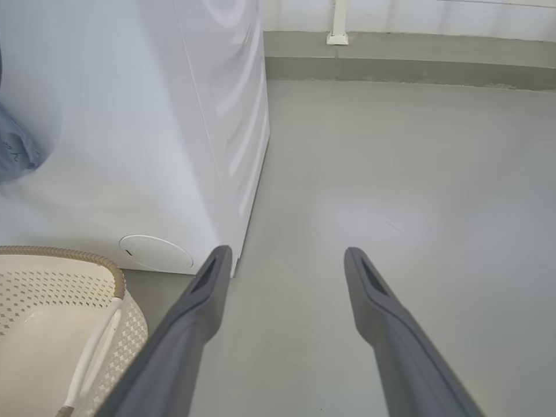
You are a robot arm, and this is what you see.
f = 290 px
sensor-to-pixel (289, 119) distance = 0.756 m
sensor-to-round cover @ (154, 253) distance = 0.407 m
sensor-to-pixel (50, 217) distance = 0.366 m
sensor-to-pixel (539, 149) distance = 0.619 m
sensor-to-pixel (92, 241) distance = 0.401 m
